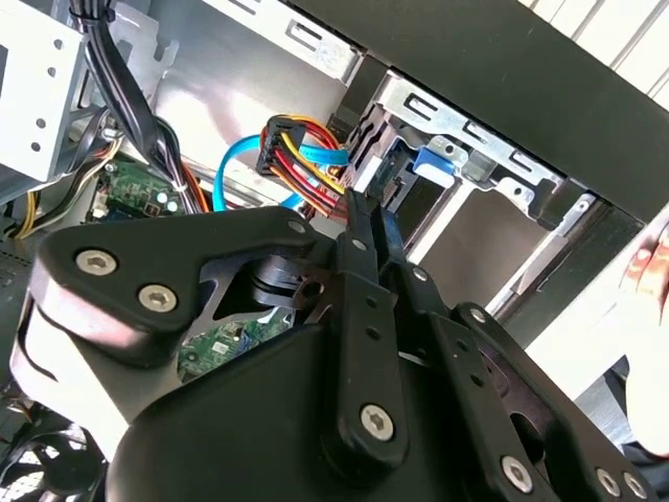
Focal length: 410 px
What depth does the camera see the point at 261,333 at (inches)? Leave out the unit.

15.0

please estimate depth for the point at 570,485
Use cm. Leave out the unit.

8.0

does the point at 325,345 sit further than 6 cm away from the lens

Yes.

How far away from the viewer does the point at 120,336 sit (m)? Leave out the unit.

0.067

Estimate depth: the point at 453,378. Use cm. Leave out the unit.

8.2

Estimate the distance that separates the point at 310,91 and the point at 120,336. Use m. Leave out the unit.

0.269

